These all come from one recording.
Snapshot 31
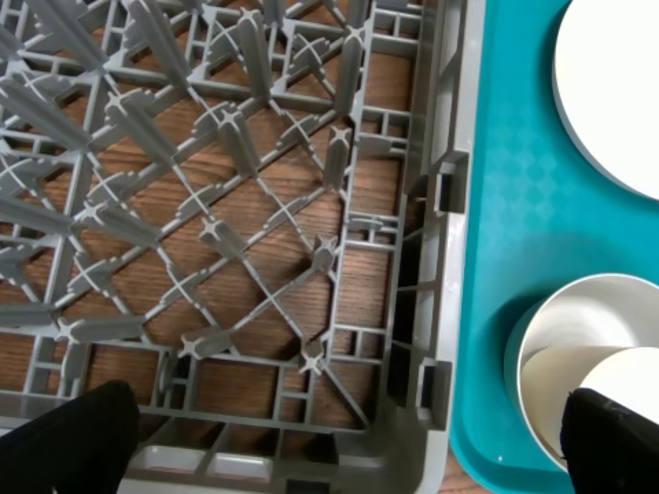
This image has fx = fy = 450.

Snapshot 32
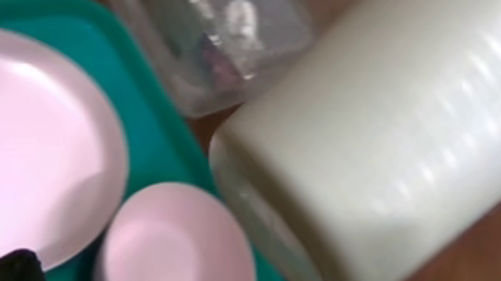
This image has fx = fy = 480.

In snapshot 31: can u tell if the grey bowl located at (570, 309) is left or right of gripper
Right.
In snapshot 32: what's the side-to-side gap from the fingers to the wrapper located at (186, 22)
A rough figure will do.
About 81 mm left, I think.
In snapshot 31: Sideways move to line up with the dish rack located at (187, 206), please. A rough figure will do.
My estimate is 99 mm left.
